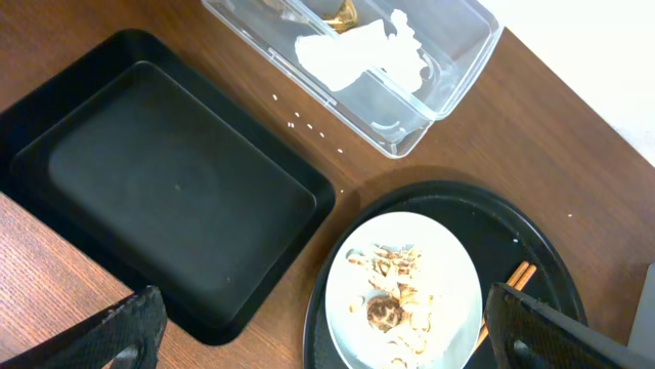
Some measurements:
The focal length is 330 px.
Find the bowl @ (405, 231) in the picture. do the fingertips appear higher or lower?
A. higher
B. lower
B. lower

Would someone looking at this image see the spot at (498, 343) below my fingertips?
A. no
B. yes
B. yes

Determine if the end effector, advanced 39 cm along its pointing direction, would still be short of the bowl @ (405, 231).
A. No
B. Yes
A. No

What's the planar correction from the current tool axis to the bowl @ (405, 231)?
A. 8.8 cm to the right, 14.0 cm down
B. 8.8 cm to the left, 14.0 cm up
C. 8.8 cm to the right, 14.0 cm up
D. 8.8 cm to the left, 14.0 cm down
A. 8.8 cm to the right, 14.0 cm down

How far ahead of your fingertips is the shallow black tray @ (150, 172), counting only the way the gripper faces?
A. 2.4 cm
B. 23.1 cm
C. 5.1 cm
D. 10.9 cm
B. 23.1 cm

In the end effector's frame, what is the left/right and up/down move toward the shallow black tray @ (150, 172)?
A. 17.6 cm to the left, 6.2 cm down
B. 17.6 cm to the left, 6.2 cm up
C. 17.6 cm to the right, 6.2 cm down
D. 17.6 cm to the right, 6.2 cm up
A. 17.6 cm to the left, 6.2 cm down

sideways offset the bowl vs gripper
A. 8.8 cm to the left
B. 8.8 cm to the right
B. 8.8 cm to the right

